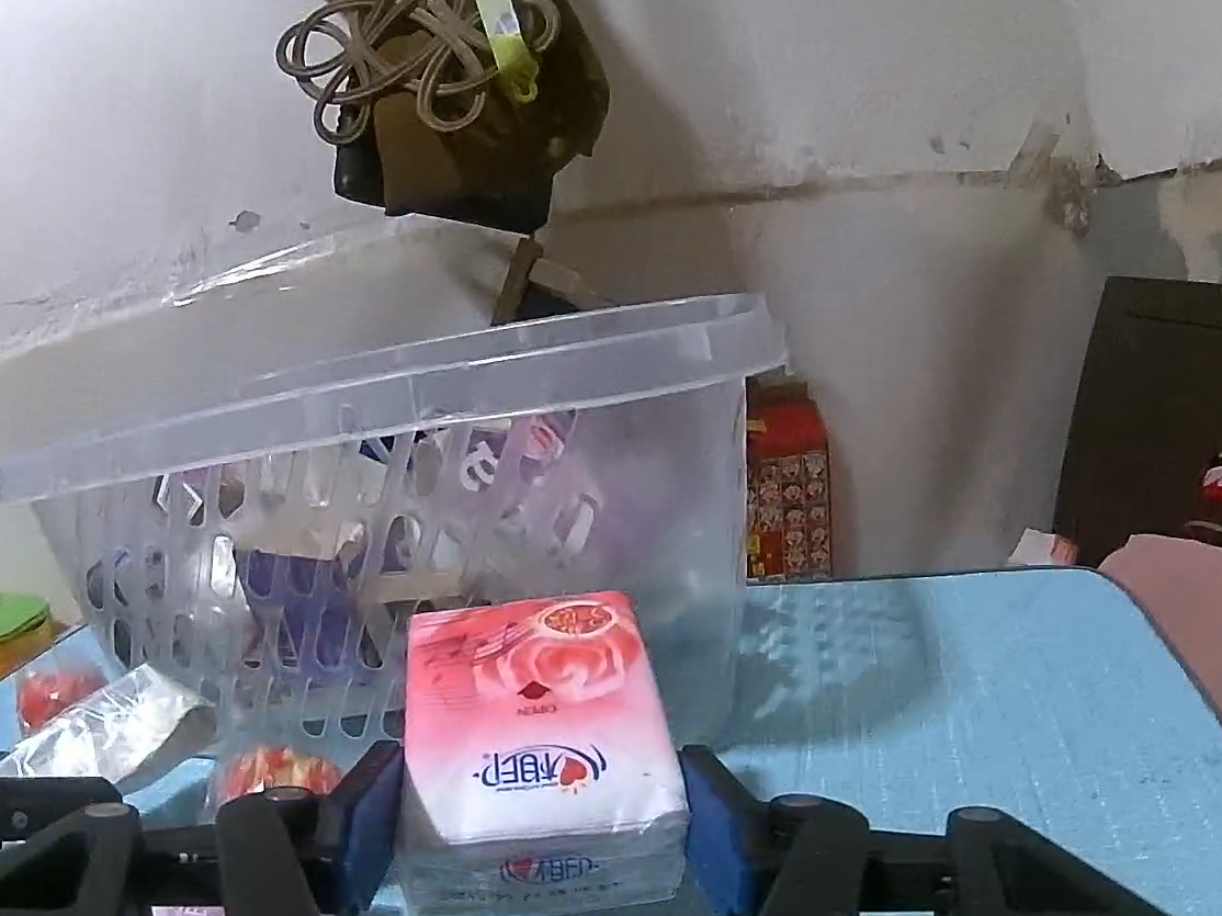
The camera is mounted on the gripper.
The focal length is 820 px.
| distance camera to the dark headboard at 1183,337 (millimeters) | 757 |
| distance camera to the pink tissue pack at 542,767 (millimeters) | 129 |
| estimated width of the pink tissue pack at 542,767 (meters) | 0.044 |
